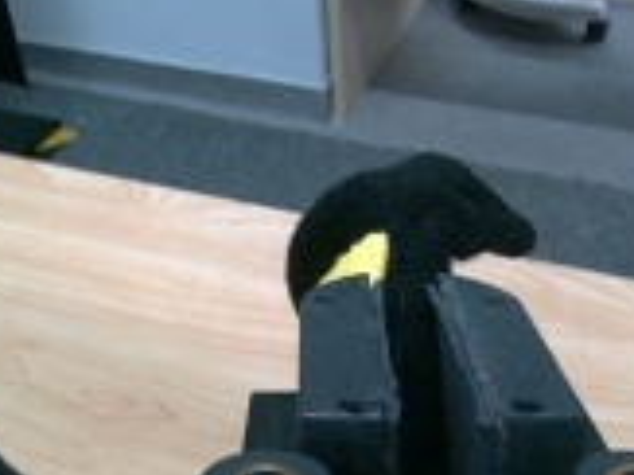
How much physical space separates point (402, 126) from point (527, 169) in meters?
0.279

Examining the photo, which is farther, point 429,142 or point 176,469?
point 429,142

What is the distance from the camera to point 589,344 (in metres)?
0.478

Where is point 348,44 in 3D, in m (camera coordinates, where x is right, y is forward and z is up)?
(0.063, 1.711, 0.382)

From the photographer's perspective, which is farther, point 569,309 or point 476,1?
point 476,1

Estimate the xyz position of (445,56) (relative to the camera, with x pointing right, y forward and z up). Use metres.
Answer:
(0.294, 1.955, 0.411)

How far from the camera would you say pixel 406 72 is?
1.906 metres

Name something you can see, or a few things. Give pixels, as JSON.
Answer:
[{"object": "black hem", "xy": [410, 235]}]

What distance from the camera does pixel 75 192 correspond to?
62.4 centimetres

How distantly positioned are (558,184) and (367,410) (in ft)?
5.073

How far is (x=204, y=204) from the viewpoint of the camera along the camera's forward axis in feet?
1.981

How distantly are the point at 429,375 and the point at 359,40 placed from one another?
67.81 inches

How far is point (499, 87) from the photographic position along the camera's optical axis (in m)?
1.832

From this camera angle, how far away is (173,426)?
45.1 cm

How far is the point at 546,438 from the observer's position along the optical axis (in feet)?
0.243

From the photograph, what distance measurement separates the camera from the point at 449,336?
9.3 cm

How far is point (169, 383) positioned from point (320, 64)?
1.312m

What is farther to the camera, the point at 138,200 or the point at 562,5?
the point at 562,5
